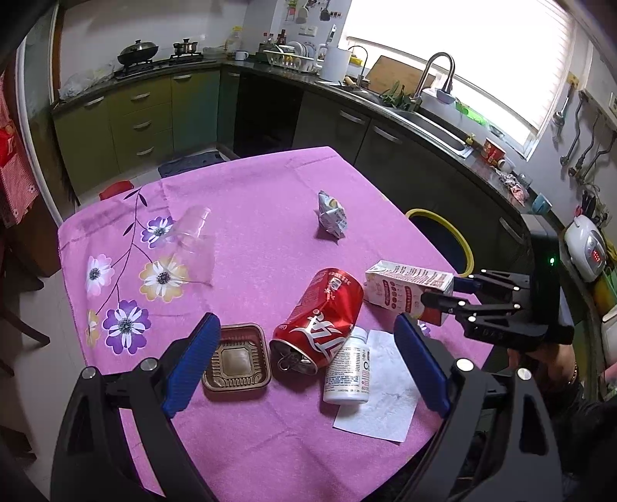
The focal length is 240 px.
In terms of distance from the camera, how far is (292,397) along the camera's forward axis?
0.22 metres

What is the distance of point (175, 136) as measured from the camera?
4.749 feet

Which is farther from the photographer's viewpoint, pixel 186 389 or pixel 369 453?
pixel 369 453

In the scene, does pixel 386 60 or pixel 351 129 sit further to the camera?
pixel 386 60

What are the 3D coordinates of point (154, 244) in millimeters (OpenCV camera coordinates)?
(-223, -12, 299)

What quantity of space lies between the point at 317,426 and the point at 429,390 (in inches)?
7.47

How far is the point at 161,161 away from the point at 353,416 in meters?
1.96

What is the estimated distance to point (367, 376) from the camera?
0.21 meters

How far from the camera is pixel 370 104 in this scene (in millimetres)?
857

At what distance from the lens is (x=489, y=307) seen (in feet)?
0.56

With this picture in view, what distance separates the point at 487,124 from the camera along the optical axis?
87.6 centimetres

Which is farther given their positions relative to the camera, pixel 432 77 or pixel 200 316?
pixel 432 77

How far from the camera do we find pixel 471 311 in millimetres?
177

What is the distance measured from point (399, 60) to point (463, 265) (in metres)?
1.35

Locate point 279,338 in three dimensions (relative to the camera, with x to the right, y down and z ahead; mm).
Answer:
(-24, 77, 205)

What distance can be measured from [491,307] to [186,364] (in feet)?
0.79

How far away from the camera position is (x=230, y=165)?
0.42 meters

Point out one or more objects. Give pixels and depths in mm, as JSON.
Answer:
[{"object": "can", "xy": [319, 321], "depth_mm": 210}]
